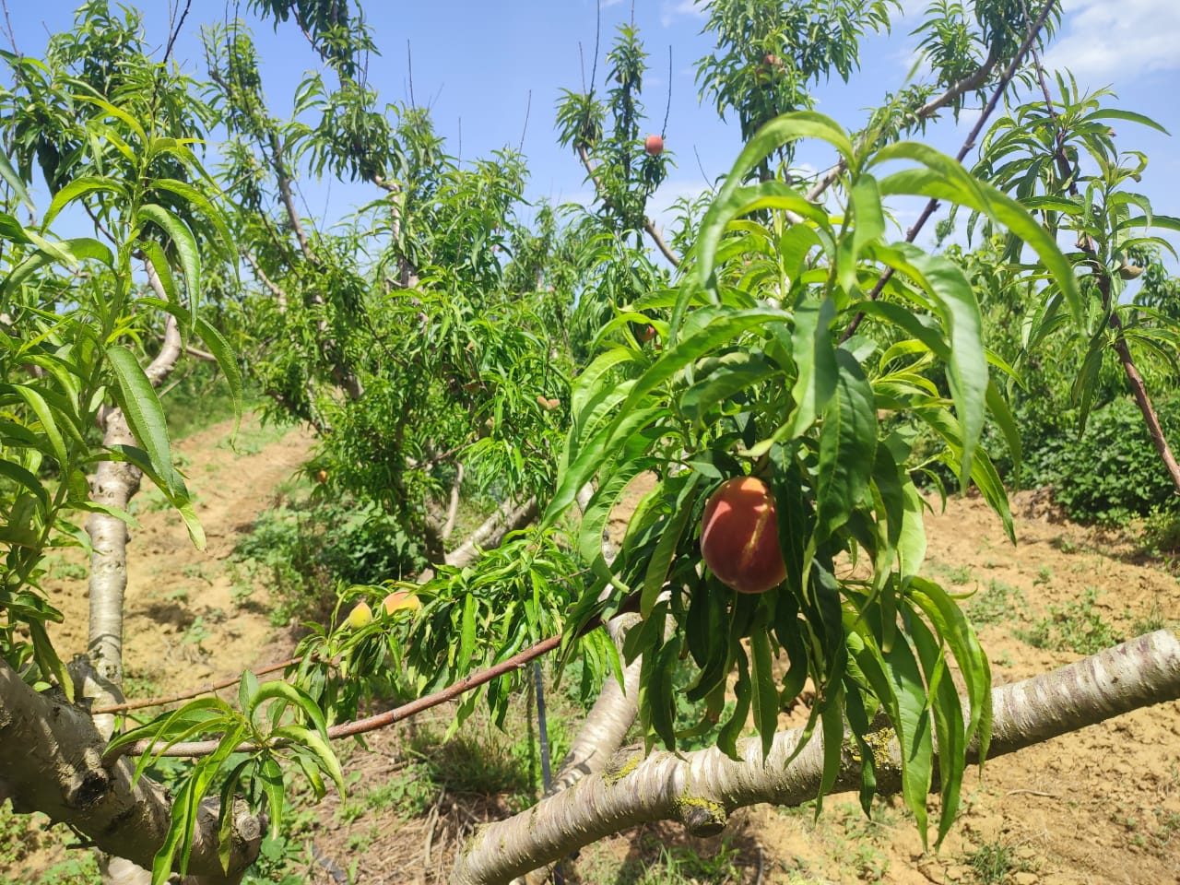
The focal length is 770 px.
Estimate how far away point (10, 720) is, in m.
0.623
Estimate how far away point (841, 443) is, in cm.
49.6
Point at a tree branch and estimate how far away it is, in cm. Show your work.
Location: (609, 203)
Edges: (577, 147), (678, 265)
Size in the image = √((678 − 577)² + (265 − 147)²) = 155 px
Real size ≈ 46.2 cm
Distance = focal length × real size ÷ size in the image = 770 × 46.2 ÷ 155 = 229.5 cm
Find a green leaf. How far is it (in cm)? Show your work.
Location: (961, 345)
Edges: (942, 257), (965, 484)
Size in the image = √((965 − 942)² + (484 − 257)²) = 228 px
Real size ≈ 14.0 cm
Distance = focal length × real size ÷ size in the image = 770 × 14.0 ÷ 228 = 47.3 cm
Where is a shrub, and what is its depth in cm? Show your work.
Location: (321, 553)
Edges: (236, 568), (413, 539)
Size in the image = √((413 − 236)² + (568 − 539)²) = 179 px
Real size ≈ 62.5 cm
Distance = focal length × real size ÷ size in the image = 770 × 62.5 ÷ 179 = 268.9 cm
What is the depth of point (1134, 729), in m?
1.902
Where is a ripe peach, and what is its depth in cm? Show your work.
Location: (742, 536)
Edges: (733, 479), (753, 593)
Size in the image = √((753 − 733)² + (593 − 479)²) = 116 px
Real size ≈ 8.2 cm
Distance = focal length × real size ÷ size in the image = 770 × 8.2 ÷ 116 = 54.4 cm
